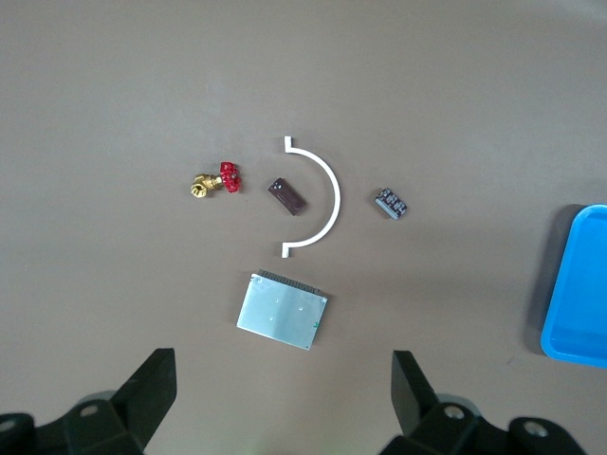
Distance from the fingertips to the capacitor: 17.6 inches.
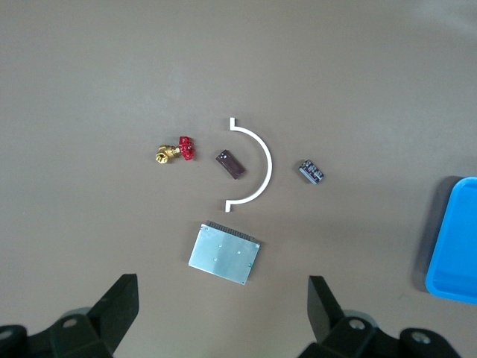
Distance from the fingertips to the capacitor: 17.6 inches.
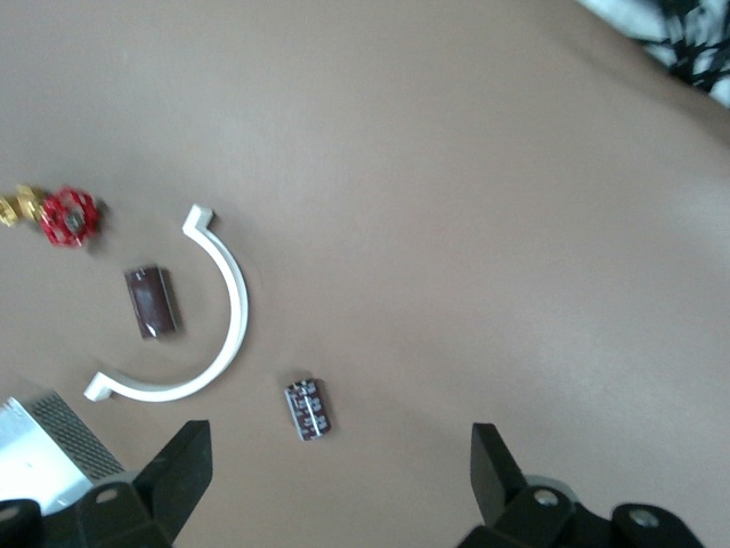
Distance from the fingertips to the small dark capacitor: 8.8 inches.
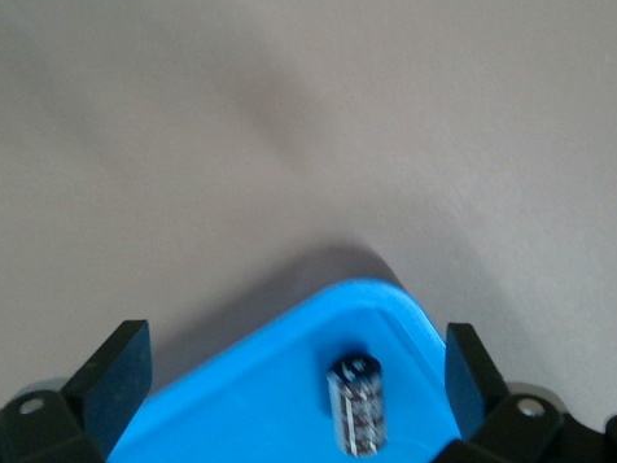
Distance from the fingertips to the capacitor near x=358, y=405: 4.8 inches.
